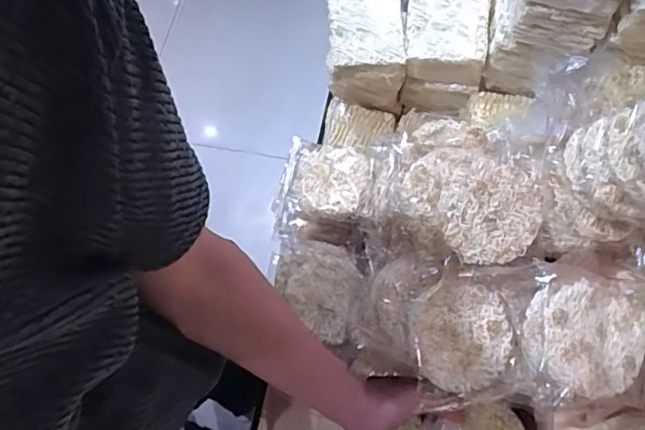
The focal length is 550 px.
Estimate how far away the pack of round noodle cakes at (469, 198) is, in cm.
63.5
